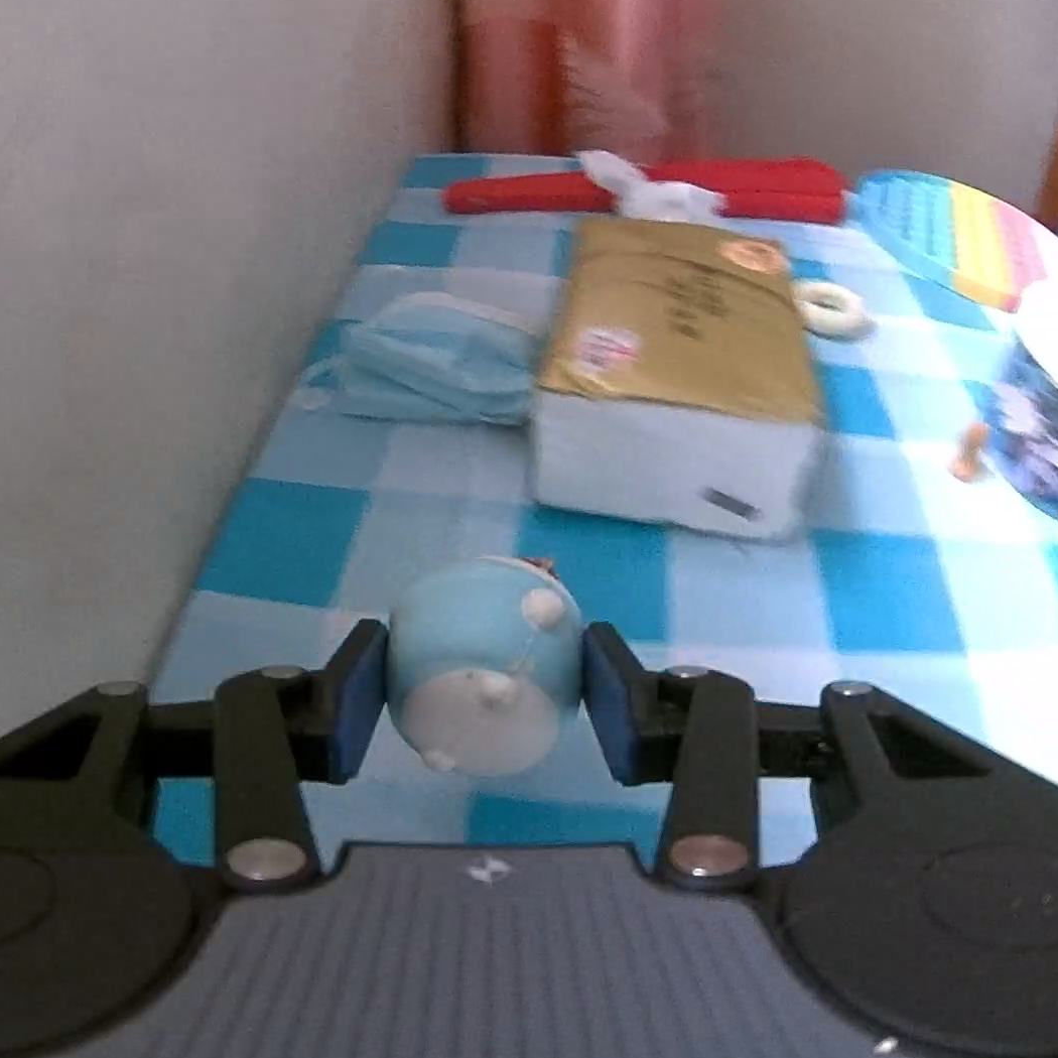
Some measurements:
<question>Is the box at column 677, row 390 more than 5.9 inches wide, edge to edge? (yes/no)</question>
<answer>no</answer>
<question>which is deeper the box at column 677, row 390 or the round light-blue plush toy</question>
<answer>the box</answer>
